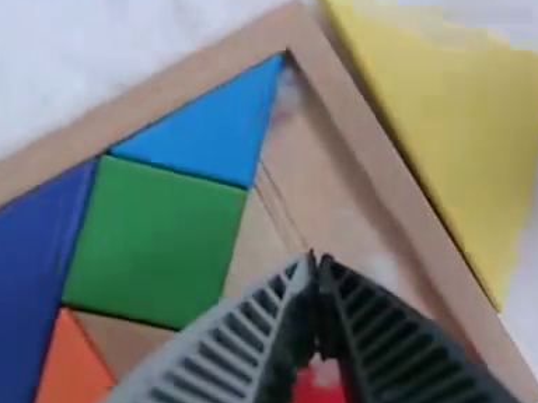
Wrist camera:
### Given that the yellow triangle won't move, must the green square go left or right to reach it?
right

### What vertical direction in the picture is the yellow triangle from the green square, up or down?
up

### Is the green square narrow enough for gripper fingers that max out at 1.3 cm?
No.

